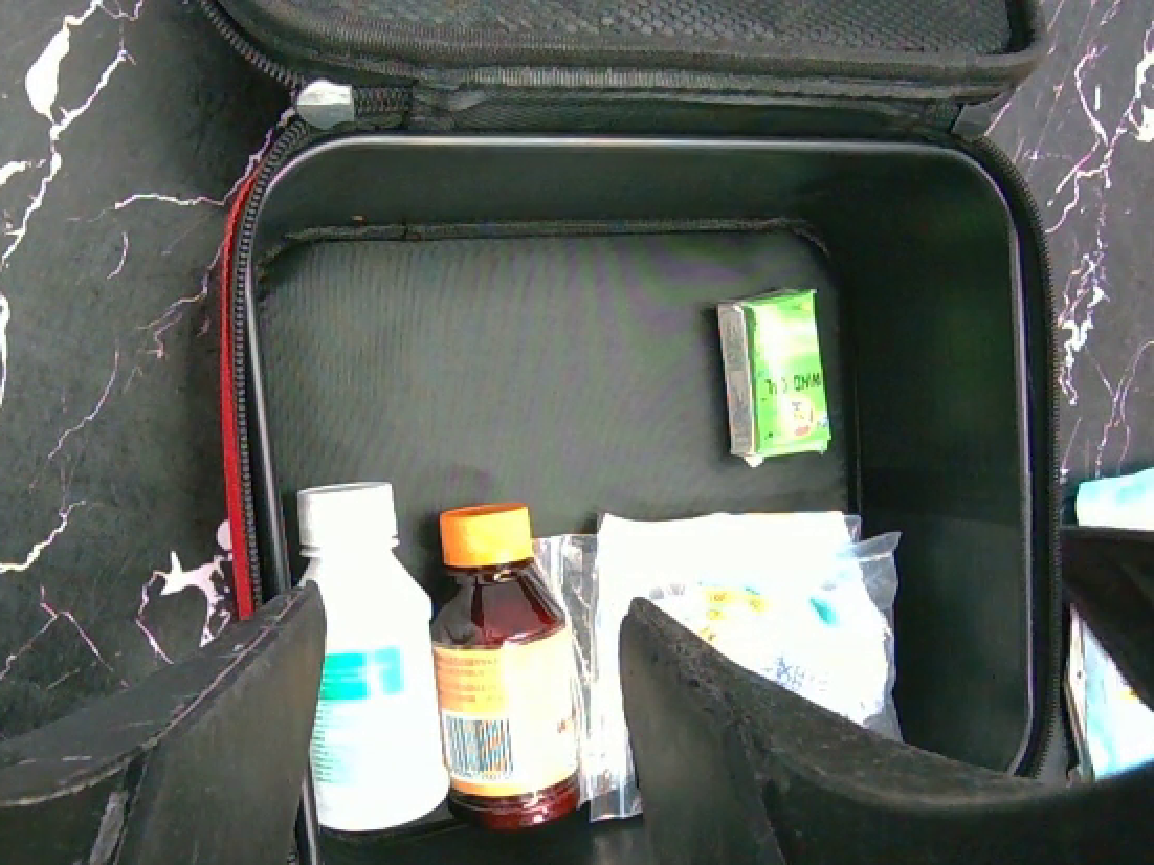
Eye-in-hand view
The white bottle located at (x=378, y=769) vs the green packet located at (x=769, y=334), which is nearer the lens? white bottle
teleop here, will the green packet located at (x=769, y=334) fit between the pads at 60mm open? yes
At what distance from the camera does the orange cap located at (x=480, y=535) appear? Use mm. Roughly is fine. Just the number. 253
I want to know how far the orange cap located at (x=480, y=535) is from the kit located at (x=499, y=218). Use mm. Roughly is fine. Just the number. 108
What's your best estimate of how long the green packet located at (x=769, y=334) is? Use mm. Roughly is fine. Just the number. 57
